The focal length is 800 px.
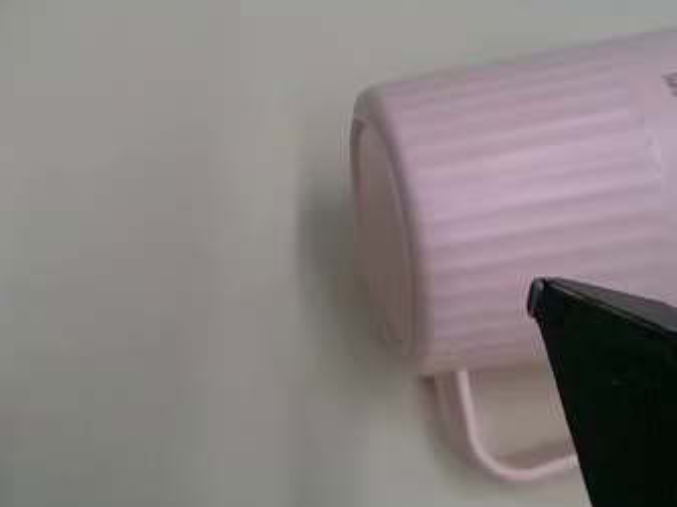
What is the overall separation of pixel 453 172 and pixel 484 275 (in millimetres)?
24

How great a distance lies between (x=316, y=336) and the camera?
23.3cm

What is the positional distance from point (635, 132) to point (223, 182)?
12.9 cm

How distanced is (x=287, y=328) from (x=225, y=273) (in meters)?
0.027

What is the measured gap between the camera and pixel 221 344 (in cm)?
23.1

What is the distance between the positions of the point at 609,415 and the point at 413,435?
5.16 inches

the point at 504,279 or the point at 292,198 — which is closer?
the point at 504,279

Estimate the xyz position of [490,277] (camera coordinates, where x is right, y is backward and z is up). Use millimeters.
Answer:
(32, -179, -5)

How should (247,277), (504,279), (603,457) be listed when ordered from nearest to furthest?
(603,457) < (504,279) < (247,277)

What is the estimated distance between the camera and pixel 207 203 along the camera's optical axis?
0.849ft

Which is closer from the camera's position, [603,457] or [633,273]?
[603,457]

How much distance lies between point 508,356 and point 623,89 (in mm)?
67

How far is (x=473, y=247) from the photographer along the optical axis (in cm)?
17.8

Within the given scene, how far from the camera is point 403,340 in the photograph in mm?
196

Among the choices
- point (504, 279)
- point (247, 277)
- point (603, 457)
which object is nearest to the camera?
point (603, 457)

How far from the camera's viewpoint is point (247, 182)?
26.3 cm

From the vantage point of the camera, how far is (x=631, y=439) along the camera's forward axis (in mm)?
85

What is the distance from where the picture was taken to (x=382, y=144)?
0.191 metres

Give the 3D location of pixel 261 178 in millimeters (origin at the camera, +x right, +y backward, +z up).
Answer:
(-26, -264, 25)

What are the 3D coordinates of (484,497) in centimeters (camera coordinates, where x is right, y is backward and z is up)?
(3.6, -20.8, -6.2)

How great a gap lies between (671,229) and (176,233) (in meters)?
0.141

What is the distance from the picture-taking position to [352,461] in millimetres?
212
